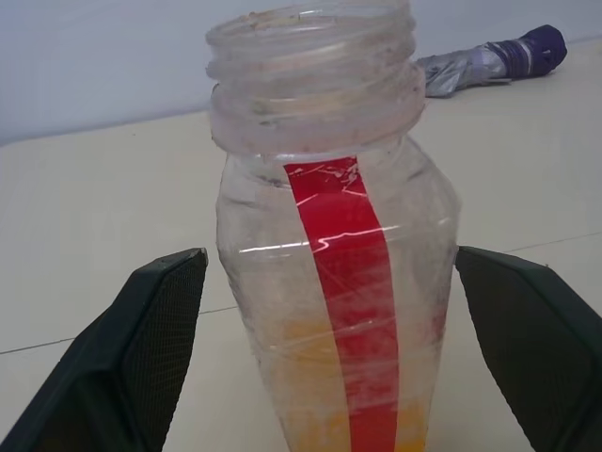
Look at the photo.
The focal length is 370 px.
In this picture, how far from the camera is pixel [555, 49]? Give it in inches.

It's roughly 18 in from the lens.

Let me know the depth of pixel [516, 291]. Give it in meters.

Approximately 0.07 m.

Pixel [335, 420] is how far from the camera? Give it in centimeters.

Roughly 9 cm.

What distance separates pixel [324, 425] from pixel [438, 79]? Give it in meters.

Just about 0.44 m.

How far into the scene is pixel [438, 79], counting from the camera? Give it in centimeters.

That's 44 cm.

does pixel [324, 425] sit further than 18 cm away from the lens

no

